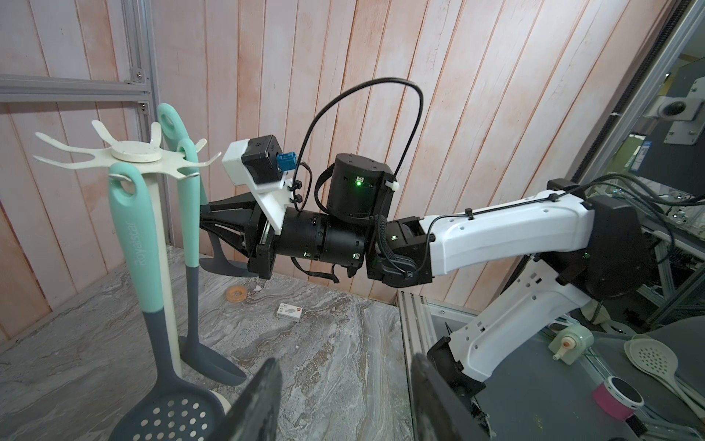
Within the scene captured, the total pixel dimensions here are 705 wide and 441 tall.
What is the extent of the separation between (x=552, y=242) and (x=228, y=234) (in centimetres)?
38.8

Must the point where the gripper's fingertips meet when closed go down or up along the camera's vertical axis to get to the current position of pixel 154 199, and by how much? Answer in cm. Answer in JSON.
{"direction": "up", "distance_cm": 6.8}

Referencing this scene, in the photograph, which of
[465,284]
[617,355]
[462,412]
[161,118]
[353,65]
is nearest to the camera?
[462,412]

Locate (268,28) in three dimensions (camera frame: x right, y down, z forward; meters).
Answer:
(-0.168, -0.396, 0.530)

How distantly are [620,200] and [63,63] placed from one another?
855 mm

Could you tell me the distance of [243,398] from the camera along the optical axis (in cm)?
7.1

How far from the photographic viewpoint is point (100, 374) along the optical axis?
40.8cm

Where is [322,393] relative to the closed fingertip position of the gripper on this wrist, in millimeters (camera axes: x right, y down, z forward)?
(-43, 243, 365)

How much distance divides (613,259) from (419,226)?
22.0cm

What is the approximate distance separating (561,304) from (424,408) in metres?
0.364

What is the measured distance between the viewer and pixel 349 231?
0.950 ft

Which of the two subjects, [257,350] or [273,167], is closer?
[273,167]

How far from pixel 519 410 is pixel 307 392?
446 mm

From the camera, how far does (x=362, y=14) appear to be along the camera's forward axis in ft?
1.670

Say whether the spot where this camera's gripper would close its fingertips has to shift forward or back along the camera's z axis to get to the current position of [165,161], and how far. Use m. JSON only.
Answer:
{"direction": "forward", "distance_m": 0.085}

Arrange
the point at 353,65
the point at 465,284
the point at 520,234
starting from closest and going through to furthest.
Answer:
the point at 520,234
the point at 353,65
the point at 465,284

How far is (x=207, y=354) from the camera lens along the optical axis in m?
0.290

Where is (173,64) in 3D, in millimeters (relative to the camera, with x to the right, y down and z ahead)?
(-397, -346, 566)

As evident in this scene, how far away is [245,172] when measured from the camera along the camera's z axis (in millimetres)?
211

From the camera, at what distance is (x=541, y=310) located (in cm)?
34.1

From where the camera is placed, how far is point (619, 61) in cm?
48.5

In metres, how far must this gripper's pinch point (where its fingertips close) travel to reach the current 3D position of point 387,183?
0.194

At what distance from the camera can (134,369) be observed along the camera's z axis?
0.424 meters

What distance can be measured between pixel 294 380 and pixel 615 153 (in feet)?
2.591

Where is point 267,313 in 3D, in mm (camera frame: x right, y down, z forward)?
(-187, 194, 585)

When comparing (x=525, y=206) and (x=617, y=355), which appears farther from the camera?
(x=617, y=355)

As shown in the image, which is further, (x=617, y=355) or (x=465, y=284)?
(x=617, y=355)
